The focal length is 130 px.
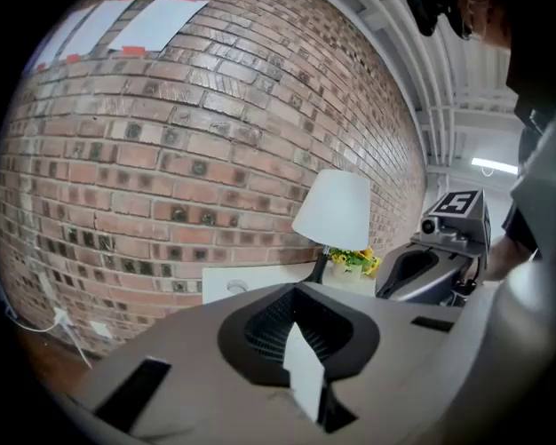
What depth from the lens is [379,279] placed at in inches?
4.24

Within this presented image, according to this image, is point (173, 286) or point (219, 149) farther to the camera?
point (173, 286)

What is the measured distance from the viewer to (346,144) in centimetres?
49.6

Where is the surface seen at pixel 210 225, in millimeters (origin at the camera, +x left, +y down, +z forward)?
(189, 8, 360)

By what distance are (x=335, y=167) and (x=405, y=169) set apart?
3.798ft

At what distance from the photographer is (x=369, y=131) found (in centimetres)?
54.2

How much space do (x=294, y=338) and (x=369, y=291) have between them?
36.2 cm

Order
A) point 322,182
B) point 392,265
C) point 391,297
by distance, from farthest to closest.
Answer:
1. point 322,182
2. point 392,265
3. point 391,297

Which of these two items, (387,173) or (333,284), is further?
(387,173)

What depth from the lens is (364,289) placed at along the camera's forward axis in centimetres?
42.5

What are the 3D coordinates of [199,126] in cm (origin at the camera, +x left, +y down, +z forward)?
(20.2, -23.7, 26.8)

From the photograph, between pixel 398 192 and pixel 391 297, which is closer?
pixel 391 297

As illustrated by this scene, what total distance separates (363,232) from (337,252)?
0.23 m

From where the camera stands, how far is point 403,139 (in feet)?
2.61

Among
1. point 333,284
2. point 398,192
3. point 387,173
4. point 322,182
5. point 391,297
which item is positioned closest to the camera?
point 391,297

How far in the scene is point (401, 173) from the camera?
0.89 meters

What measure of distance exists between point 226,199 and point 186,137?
0.637ft

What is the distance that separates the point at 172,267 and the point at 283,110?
581mm

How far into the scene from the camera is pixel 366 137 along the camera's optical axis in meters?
0.55

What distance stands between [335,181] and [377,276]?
0.728 ft

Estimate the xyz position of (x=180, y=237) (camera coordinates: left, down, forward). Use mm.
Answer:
(267, 43, 329)

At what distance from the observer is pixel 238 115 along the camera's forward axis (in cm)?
29.9

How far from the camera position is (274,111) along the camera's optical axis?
13.09 inches
